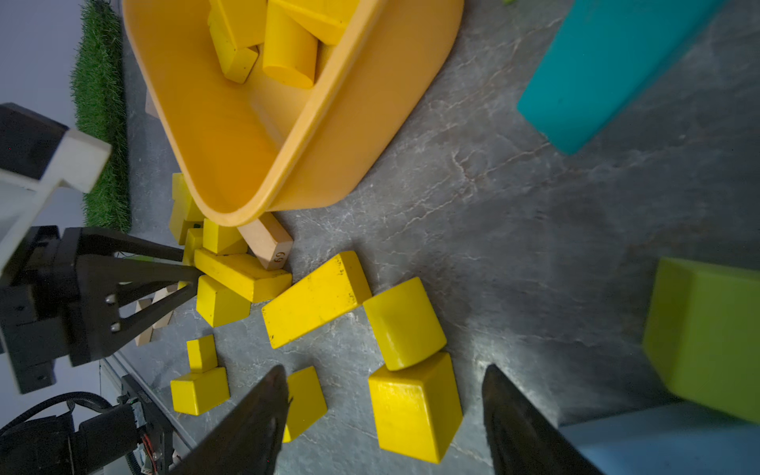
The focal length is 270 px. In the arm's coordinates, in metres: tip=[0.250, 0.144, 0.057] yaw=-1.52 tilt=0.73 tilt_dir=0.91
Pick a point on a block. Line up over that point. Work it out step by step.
Block: at (415, 396)
Spot straight below the gripper: (408, 360)
Error right in the picture ≈ 0.003 m
Error up in the picture ≈ -0.013 m
Picture right, in the arm's axes = (cos(yaw), sin(yaw)) = (cos(-1.52), sin(-1.52)) = (0.051, -0.999)
Picture up, in the arm's axes = (-sin(yaw), cos(yaw)) = (0.999, 0.051)
Move = error right · picture right + error up · picture up = 0.003 · (0.051, -0.999) + (-0.013) · (0.999, 0.051) = (-0.013, -0.004) m
Goal = tip + move = (0.250, 0.144) + (-0.013, -0.004) = (0.237, 0.140) m
Length of the move = √((-0.013)² + (-0.004)²) = 0.014 m
Lined up to begin with (within 0.02 m)? 0.014 < 0.02, so yes
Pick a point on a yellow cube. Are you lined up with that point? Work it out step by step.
Yellow cube: at (402, 317)
Spot straight below the gripper: (408, 360)
Error right in the picture ≈ -0.005 m
Error up in the picture ≈ 0.014 m
Picture right, in the arm's axes = (cos(yaw), sin(yaw)) = (cos(-1.52), sin(-1.52)) = (0.051, -0.999)
Picture up, in the arm's axes = (-sin(yaw), cos(yaw)) = (0.999, 0.051)
Move = error right · picture right + error up · picture up = -0.005 · (0.051, -0.999) + 0.014 · (0.999, 0.051) = (0.014, 0.006) m
Goal = tip + move = (0.250, 0.144) + (0.014, 0.006) = (0.264, 0.150) m
Length of the move = √(0.014² + 0.006²) = 0.015 m
Lined up (within 0.02 m)? 0.015 < 0.02, so yes
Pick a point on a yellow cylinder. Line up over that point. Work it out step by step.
Yellow cylinder: at (289, 65)
Spot straight below the gripper: (408, 360)
Error right in the picture ≈ -0.078 m
Error up in the picture ≈ 0.137 m
Picture right, in the arm's axes = (cos(yaw), sin(yaw)) = (cos(-1.52), sin(-1.52)) = (0.051, -0.999)
Picture up, in the arm's axes = (-sin(yaw), cos(yaw)) = (0.999, 0.051)
Move = error right · picture right + error up · picture up = -0.078 · (0.051, -0.999) + 0.137 · (0.999, 0.051) = (0.133, 0.085) m
Goal = tip + move = (0.250, 0.144) + (0.133, 0.085) = (0.383, 0.229) m
Length of the move = √(0.133² + 0.085²) = 0.158 m
Lined up to begin with (within 0.02 m)? 0.158 ≥ 0.02, so no
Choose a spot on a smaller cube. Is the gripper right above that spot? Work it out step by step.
Smaller cube: at (307, 408)
Spot straight below the gripper: (408, 360)
Error right in the picture ≈ -0.083 m
Error up in the picture ≈ -0.058 m
Picture right, in the arm's axes = (cos(yaw), sin(yaw)) = (cos(-1.52), sin(-1.52)) = (0.051, -0.999)
Picture up, in the arm's axes = (-sin(yaw), cos(yaw)) = (0.999, 0.051)
Move = error right · picture right + error up · picture up = -0.083 · (0.051, -0.999) + (-0.058) · (0.999, 0.051) = (-0.062, 0.080) m
Goal = tip + move = (0.250, 0.144) + (-0.062, 0.080) = (0.188, 0.224) m
Length of the move = √((-0.062)² + 0.080²) = 0.101 m
Lined up (within 0.02 m)? 0.101 ≥ 0.02, so no
